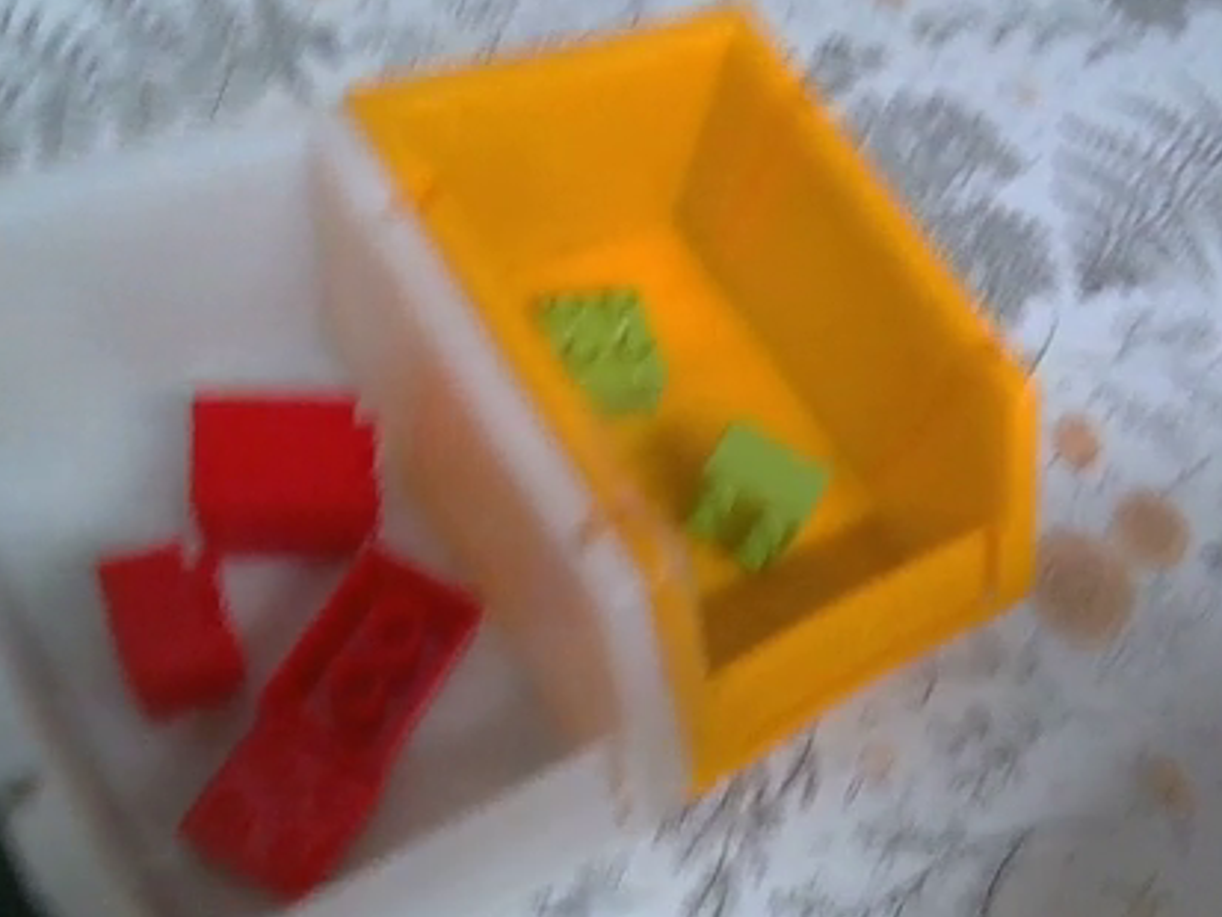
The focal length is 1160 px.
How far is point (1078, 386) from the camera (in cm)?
40.5
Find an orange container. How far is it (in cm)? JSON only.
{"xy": [664, 161], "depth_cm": 34.6}
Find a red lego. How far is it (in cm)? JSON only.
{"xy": [179, 649], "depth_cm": 25.4}
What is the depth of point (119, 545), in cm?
28.7
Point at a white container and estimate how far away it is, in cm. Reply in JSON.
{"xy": [7, 344], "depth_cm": 26.3}
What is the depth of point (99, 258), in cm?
25.6
